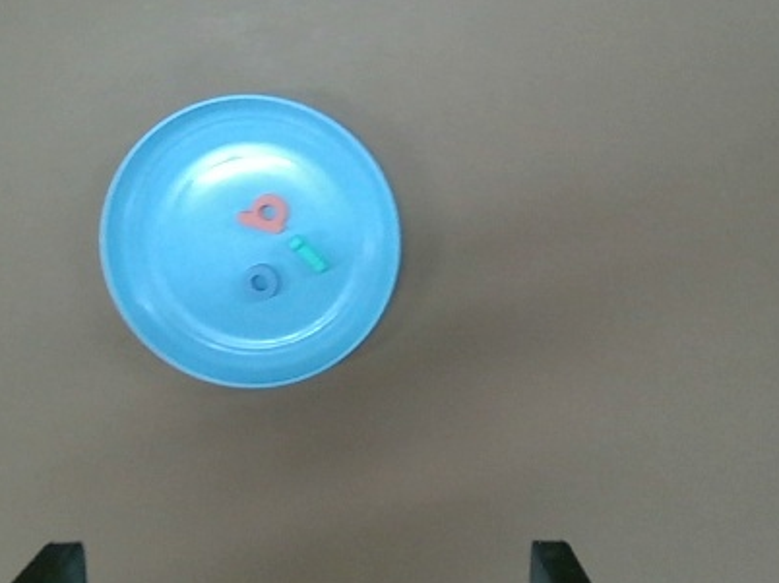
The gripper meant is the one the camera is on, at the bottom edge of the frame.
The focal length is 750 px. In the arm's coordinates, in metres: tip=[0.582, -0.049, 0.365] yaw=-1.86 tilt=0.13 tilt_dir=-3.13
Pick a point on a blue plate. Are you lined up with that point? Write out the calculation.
Blue plate: pixel (169, 308)
Going straight down, the gripper lands at: (322, 252)
Offset right in the image ≈ -0.106 m
Offset up in the image ≈ -0.036 m
Image right, in the arm's axes = (cos(yaw), sin(yaw)) = (cos(-1.86), sin(-1.86)) = (-0.285, -0.958)
Image up, in the arm's axes = (-sin(yaw), cos(yaw)) = (0.958, -0.285)
Move = offset right × image right + offset up × image up = -0.106 × (-0.285, -0.958) + (-0.036) × (0.958, -0.285) = (-0.004, 0.112) m
Target = tip + move = (0.582, -0.049) + (-0.004, 0.112) = (0.578, 0.063) m
Length of the move = √((-0.004)² + 0.112²) = 0.112 m
Lined up (within 0.02 m)? 0.112 ≥ 0.02, so no
